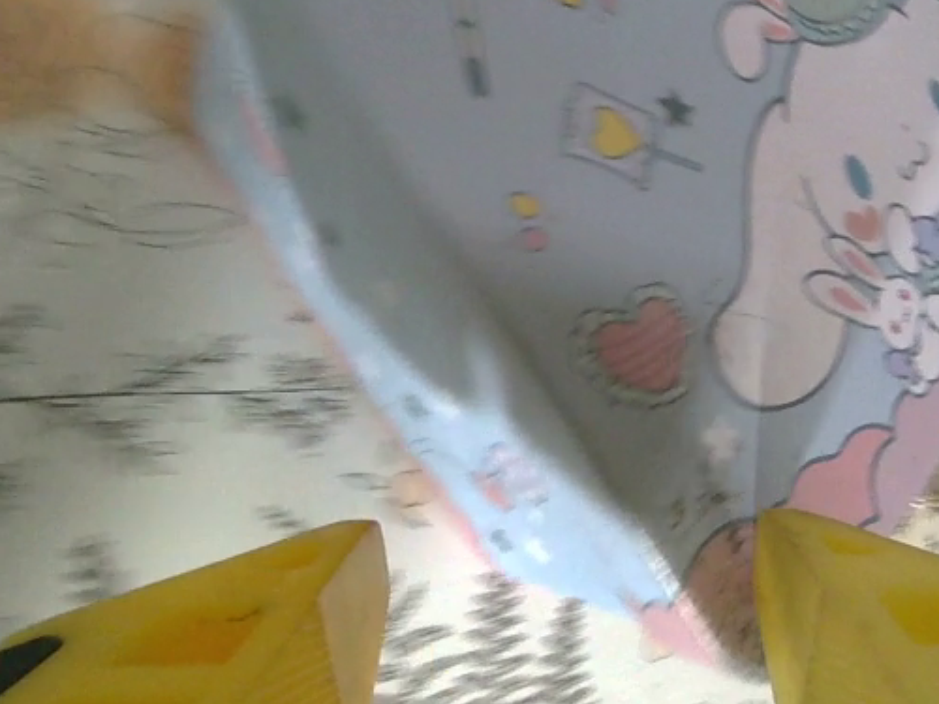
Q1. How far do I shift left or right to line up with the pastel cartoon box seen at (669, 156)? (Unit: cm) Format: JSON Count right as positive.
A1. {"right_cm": 1.4}

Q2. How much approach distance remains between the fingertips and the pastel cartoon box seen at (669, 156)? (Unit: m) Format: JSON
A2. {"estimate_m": 0.030}

